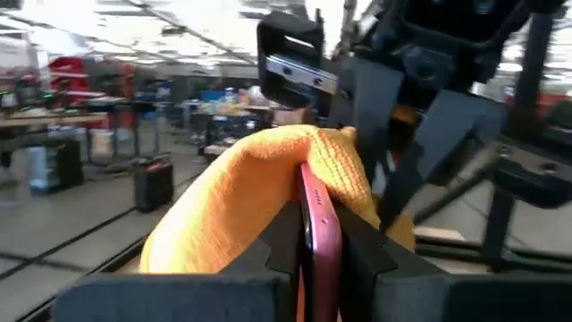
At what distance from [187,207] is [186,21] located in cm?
513.1

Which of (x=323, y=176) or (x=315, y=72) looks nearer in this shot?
(x=323, y=176)

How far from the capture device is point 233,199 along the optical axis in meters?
0.108

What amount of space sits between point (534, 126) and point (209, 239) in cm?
15.6

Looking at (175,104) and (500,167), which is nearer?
(500,167)

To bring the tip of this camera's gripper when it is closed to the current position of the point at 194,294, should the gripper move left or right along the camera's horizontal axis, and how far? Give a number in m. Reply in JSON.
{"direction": "left", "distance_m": 0.022}

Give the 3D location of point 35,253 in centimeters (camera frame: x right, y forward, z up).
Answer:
(-166.5, 188.8, -59.5)

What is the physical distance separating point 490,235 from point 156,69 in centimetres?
492.4

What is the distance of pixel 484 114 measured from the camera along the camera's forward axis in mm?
132

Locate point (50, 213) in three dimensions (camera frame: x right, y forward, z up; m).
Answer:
(-2.069, 2.495, -0.437)

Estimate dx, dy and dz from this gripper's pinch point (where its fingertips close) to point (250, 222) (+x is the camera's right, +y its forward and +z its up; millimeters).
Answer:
(-24, 3, -4)

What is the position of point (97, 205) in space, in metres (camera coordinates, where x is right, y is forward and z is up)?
(-1.810, 2.733, -0.400)

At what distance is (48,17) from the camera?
3978 millimetres

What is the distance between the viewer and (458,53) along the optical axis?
5.56 inches

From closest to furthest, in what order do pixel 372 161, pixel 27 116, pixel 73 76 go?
pixel 372 161
pixel 27 116
pixel 73 76

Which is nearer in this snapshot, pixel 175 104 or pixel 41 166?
pixel 41 166

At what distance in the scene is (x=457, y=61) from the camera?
0.141 metres

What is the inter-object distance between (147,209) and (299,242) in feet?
9.590

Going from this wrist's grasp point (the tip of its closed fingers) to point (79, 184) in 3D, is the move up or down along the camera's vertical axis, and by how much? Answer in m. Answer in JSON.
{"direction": "down", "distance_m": 0.222}

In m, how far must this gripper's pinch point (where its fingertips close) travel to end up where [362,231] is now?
0.032

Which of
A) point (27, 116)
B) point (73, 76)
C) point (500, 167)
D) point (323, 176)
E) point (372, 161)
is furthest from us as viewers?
point (73, 76)

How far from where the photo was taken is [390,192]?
0.130 metres

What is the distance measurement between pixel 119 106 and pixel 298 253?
4.609 meters

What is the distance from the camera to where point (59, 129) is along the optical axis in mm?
3243

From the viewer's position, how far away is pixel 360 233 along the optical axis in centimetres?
7.8

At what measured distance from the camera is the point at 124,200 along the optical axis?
2874mm

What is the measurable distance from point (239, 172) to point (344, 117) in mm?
67
